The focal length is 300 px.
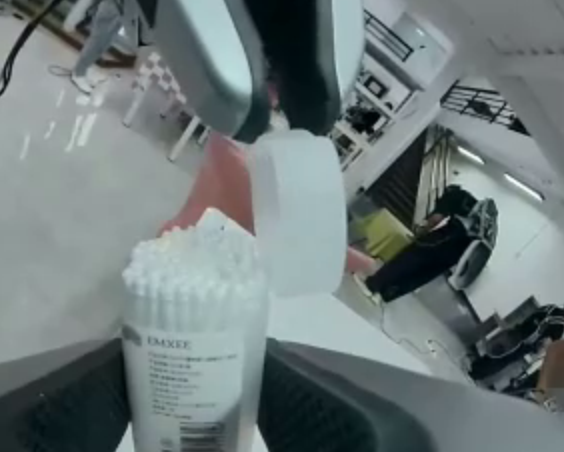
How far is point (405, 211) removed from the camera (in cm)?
655.8

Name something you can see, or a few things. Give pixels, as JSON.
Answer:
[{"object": "cotton swab container", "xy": [195, 365]}]

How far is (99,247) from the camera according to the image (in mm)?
1474

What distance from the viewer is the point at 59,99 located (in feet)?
6.711

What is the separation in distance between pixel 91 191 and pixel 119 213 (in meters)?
0.243

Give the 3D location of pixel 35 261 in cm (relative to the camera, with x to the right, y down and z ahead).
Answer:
(-113.6, 19.7, 113.0)

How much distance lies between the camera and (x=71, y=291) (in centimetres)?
119.3

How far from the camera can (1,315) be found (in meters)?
0.874

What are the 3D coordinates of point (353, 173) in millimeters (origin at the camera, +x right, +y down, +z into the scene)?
(883, -635, 3821)

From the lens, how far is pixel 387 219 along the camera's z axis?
3480mm

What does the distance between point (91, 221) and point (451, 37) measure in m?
4.332

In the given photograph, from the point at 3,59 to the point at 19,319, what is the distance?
2621 millimetres

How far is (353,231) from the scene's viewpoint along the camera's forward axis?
13.208 feet

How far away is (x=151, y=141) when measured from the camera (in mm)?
2644

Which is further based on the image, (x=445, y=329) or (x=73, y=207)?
(x=445, y=329)

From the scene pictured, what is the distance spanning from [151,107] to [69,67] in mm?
1072

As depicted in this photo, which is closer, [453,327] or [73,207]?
[73,207]

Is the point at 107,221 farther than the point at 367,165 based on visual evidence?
No
